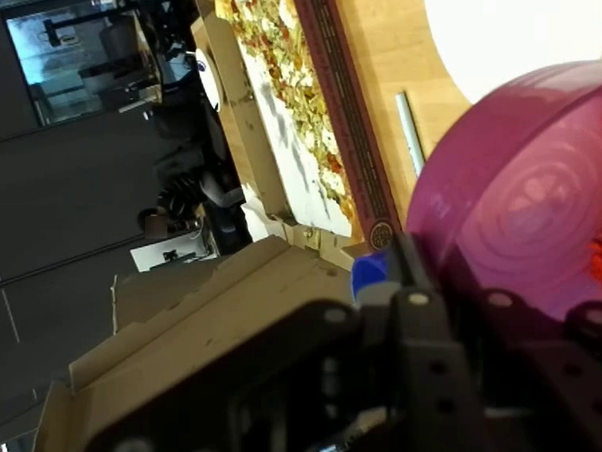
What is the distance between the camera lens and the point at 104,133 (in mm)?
3923

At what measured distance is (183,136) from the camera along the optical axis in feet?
13.217

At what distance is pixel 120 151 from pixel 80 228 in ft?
1.896

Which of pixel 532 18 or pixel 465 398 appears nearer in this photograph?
pixel 465 398

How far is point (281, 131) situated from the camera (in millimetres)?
869

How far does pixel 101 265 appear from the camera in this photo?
13.022 feet

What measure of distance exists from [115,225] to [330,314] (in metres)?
4.059

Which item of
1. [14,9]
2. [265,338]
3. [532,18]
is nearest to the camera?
[265,338]

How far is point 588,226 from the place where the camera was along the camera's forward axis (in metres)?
0.180

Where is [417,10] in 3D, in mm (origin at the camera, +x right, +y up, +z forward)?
(88, 163, 435)

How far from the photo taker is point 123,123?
155.46 inches

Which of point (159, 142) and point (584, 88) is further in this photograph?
point (159, 142)

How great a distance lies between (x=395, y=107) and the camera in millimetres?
526

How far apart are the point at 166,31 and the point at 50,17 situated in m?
0.734

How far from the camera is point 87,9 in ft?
12.747

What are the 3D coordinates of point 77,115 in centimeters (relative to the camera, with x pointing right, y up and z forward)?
(-146.6, 72.5, 387.4)

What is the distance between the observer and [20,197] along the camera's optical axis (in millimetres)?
3818

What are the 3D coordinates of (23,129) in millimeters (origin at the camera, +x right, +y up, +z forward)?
(-1782, 622, 3804)

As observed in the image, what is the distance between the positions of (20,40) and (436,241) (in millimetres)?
4211

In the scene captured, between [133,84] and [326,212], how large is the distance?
3.451 metres

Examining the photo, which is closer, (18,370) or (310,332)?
(310,332)

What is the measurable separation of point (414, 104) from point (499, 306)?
0.390 meters

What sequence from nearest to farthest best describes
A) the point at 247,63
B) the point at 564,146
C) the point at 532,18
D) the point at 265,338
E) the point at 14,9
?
the point at 265,338 → the point at 564,146 → the point at 532,18 → the point at 247,63 → the point at 14,9
